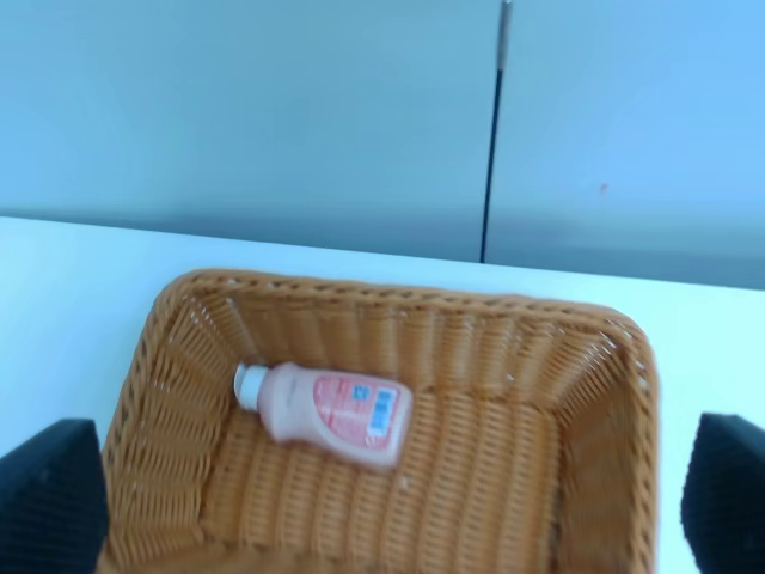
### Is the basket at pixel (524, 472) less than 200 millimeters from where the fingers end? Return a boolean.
false

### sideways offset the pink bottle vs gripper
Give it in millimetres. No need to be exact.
21 to the left

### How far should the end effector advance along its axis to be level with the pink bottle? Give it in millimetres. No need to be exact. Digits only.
277

